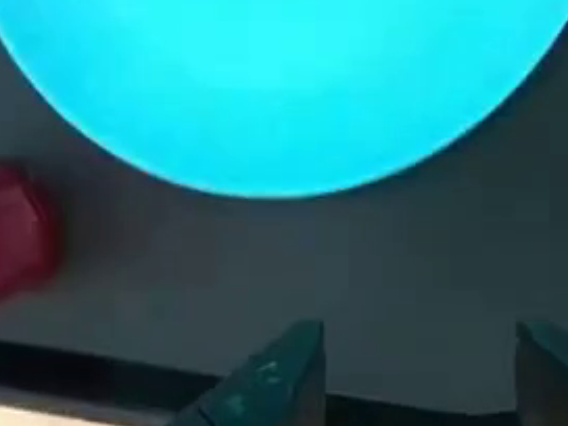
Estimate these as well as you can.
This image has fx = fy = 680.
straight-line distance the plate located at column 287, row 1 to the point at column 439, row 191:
9.2 centimeters
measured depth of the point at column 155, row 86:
27.1 centimeters
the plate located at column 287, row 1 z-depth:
25.9 centimeters
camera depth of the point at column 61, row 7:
27.8 centimeters
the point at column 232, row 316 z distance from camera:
28.4 centimeters
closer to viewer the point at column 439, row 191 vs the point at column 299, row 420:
The point at column 299, row 420
